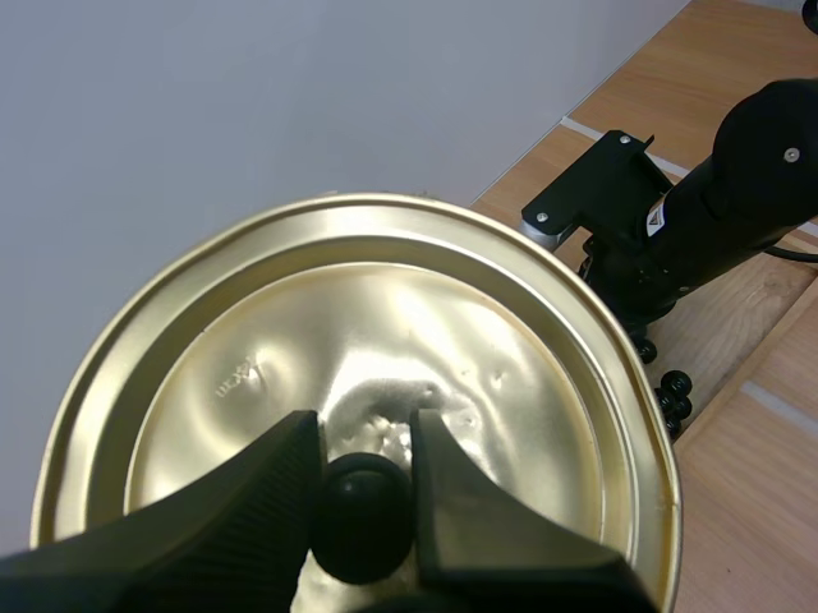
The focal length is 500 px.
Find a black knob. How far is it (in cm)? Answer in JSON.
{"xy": [362, 520], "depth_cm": 11.0}
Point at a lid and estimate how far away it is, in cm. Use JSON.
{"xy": [362, 309], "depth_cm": 14.9}
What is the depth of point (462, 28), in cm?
39.4
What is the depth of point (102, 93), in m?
0.253
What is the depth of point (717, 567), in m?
0.337
